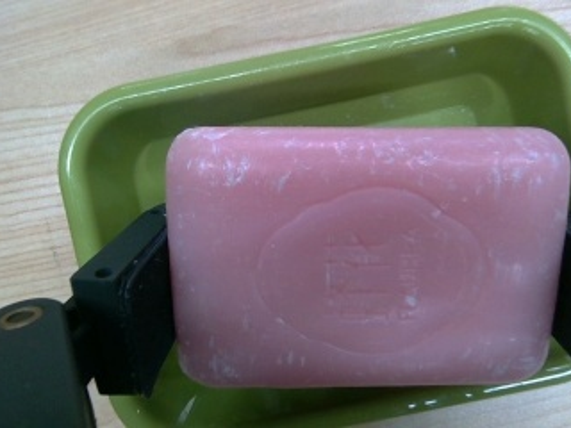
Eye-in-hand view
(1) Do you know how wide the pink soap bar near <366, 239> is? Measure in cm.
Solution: 4.9 cm
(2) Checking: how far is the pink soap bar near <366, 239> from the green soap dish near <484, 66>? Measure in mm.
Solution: 66 mm
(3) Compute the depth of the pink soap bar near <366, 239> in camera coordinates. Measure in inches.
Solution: 2.8 in
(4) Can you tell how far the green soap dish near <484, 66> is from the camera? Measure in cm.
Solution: 10.3 cm
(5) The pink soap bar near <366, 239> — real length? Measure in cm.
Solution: 7.4 cm
